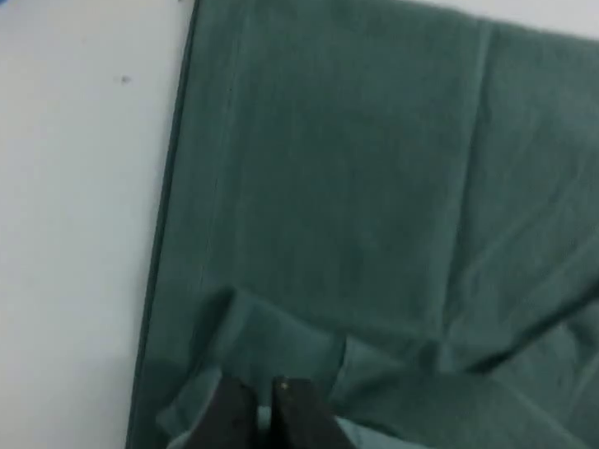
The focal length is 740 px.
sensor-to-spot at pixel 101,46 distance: 345 mm.
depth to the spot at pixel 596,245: 373 mm.
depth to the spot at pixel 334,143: 354 mm.
